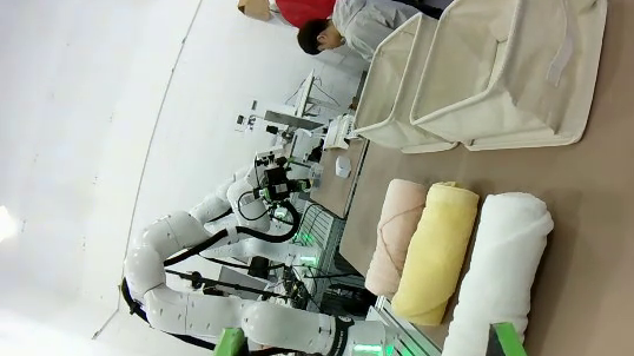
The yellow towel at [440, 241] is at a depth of 61.5 centimetres.
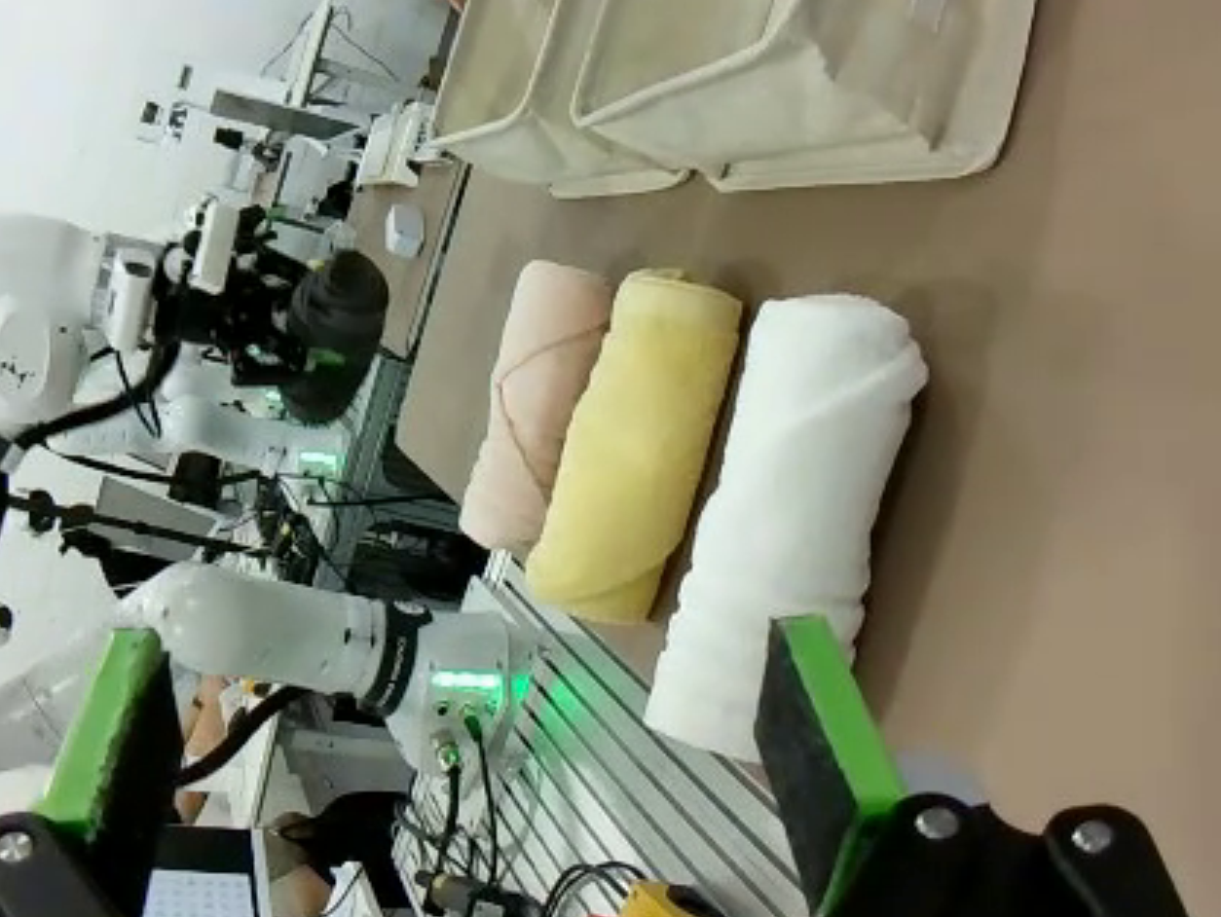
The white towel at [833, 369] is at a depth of 44.2 centimetres.
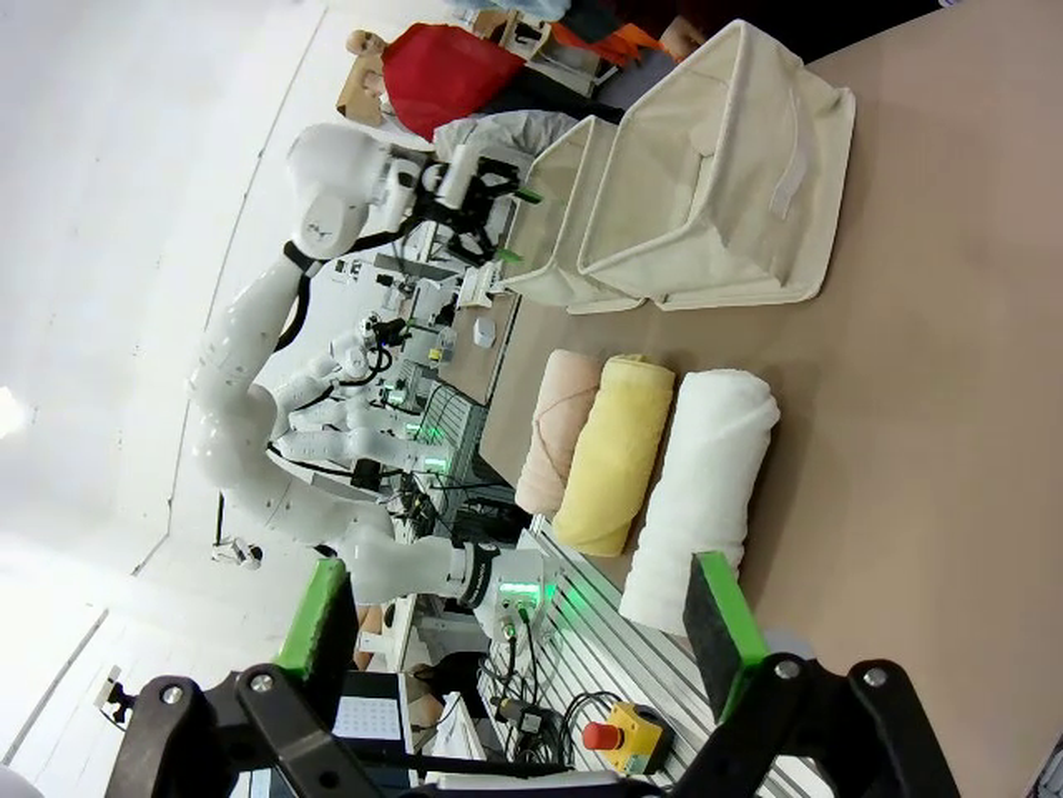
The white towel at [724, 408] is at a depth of 44.4 centimetres.
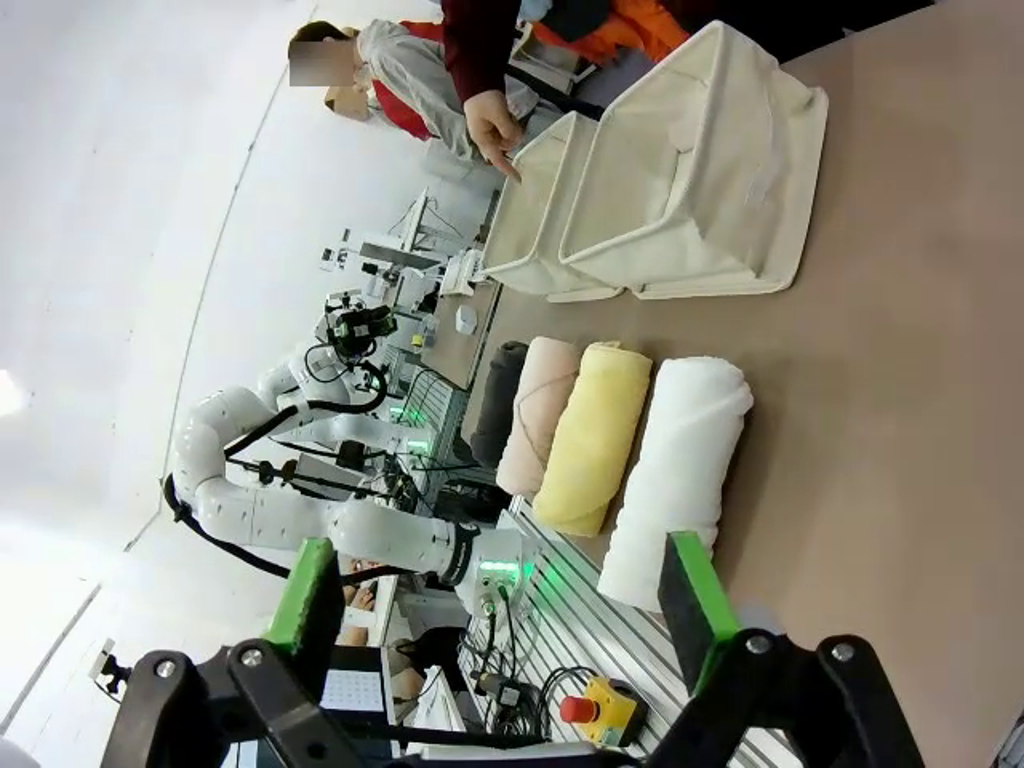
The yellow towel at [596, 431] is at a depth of 61.5 centimetres.
